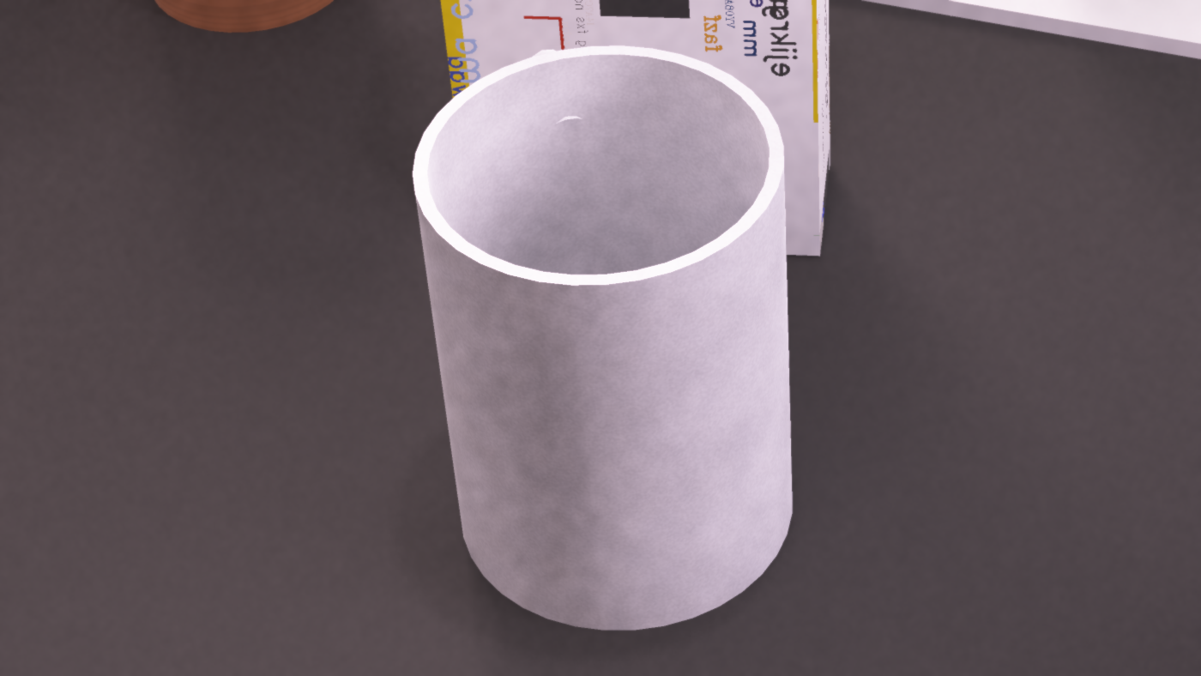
Which has more distance from the camera: the mug at (618, 375) or point (787, 141)? -> point (787, 141)
How far is point (738, 322) from where the picture was taken? -> 0.598 m
Is point (528, 594) more in the foreground than point (1127, 137)? Answer yes or no. -> yes
Checking: how far is point (1075, 180) from my camera right now? -> 0.750 m
Please estimate how far point (787, 141) lies from the mug at (618, 375). -> 0.136 m
How far away does point (429, 314) sit from the point where this was shot? -> 0.728 m
What depth would a depth sensor at the camera report for point (647, 592)? -> 0.639 m
